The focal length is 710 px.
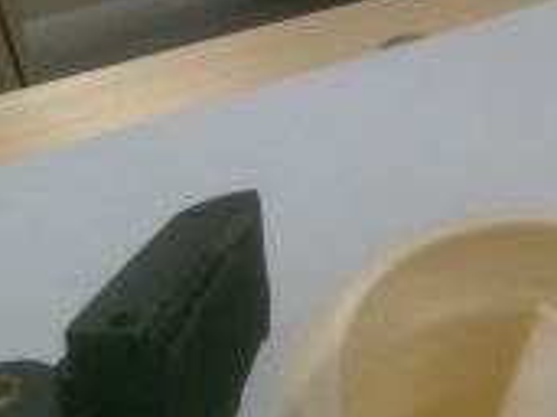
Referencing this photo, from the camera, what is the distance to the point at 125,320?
7.3cm

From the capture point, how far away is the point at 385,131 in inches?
13.50

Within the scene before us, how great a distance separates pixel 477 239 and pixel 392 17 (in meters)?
0.375

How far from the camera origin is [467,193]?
11.93 inches

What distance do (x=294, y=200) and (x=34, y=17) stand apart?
4.210ft

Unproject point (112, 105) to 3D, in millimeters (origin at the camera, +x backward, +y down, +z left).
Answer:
(-413, -56, 88)

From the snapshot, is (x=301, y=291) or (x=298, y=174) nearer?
(x=301, y=291)

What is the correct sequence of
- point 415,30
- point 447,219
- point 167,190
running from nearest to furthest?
1. point 447,219
2. point 167,190
3. point 415,30

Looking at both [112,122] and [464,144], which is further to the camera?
[112,122]

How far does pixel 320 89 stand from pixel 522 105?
107mm

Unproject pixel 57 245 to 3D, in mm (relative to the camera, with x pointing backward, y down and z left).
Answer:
(-295, 14, 82)

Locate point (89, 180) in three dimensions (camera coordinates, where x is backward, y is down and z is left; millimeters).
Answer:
(-324, -12, 78)

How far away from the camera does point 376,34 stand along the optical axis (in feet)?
1.550

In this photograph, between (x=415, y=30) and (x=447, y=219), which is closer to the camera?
(x=447, y=219)

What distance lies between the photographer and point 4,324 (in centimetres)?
26.6

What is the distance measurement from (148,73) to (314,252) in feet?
0.670

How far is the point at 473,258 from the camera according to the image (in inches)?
5.71

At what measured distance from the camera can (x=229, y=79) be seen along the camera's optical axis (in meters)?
0.429

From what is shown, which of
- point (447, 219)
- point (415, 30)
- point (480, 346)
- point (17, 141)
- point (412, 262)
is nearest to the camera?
point (412, 262)

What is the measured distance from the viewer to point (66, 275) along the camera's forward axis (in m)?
0.282

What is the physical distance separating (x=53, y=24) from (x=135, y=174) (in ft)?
5.694

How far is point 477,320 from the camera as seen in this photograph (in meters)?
0.156
